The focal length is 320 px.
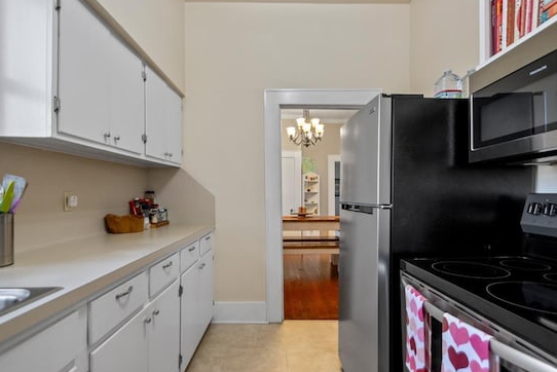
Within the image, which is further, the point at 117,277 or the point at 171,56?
the point at 171,56

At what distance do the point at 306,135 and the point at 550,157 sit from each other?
404 cm

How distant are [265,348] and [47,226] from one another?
1667 millimetres

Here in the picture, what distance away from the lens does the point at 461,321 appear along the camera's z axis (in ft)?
2.96

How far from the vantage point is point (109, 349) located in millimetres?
1103

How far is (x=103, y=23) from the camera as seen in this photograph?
162cm

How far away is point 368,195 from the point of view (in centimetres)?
156

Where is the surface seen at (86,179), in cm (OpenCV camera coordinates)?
(-118, -4, 199)

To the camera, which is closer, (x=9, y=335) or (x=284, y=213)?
(x=9, y=335)

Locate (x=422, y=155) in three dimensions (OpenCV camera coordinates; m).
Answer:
(0.63, -0.13, 1.43)

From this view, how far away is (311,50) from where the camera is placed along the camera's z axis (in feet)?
9.70

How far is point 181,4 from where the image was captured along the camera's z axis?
9.29ft

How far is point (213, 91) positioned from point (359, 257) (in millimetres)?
2019

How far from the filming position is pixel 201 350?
2.38m

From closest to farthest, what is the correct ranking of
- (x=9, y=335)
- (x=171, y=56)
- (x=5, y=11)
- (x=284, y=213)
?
(x=9, y=335)
(x=5, y=11)
(x=171, y=56)
(x=284, y=213)

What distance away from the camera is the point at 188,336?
2015 mm

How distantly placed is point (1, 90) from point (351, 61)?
2.55 meters

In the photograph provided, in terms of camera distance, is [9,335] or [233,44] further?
[233,44]

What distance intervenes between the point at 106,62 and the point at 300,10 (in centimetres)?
194

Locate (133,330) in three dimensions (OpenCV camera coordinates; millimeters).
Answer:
(-578, 574, 1279)

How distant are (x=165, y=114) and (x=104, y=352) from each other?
1.82 m

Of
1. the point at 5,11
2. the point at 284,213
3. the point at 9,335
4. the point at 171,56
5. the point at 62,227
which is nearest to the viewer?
the point at 9,335

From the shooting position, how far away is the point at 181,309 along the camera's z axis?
188 centimetres
